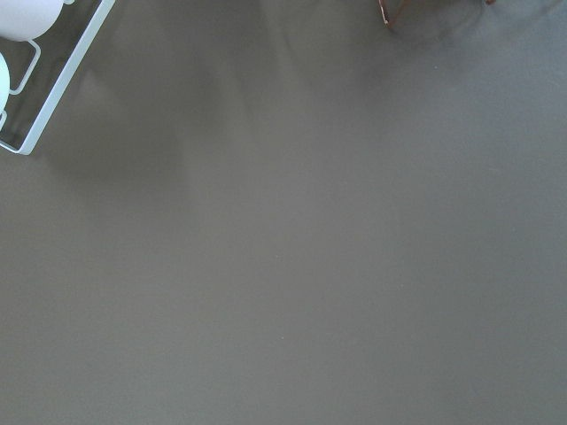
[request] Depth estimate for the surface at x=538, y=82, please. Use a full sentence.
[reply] The surface at x=538, y=82 has a depth from the camera of 349 mm.
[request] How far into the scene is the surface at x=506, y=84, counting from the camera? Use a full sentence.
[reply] The distance between the lens and the surface at x=506, y=84 is 349 mm.
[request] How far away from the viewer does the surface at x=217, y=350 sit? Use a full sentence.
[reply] The camera sees the surface at x=217, y=350 at a depth of 348 mm.
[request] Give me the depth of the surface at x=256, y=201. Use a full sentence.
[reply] Relative to the camera, the surface at x=256, y=201 sits at a depth of 348 mm.
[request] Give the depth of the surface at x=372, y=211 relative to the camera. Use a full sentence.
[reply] The estimated depth of the surface at x=372, y=211 from the camera is 349 mm.
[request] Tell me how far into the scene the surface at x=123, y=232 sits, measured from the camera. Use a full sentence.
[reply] Measured from the camera, the surface at x=123, y=232 is 348 mm away.
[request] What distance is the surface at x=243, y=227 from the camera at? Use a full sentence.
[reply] The depth of the surface at x=243, y=227 is 348 mm.
